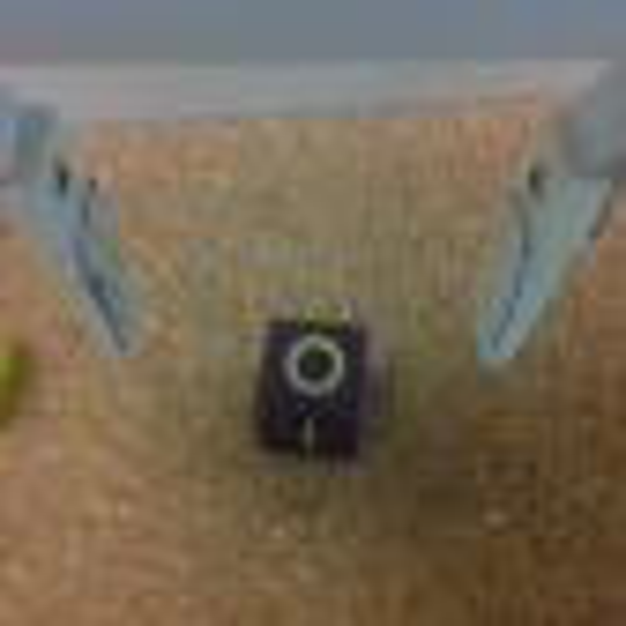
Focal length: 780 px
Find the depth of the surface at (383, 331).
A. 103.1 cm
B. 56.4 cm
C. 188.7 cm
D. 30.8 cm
D
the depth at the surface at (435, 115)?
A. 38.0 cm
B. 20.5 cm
A
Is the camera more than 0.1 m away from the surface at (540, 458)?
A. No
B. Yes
B
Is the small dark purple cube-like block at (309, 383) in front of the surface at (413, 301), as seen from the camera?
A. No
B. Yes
B
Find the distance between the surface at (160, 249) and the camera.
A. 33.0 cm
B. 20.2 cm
A
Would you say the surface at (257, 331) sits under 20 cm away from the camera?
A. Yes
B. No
B
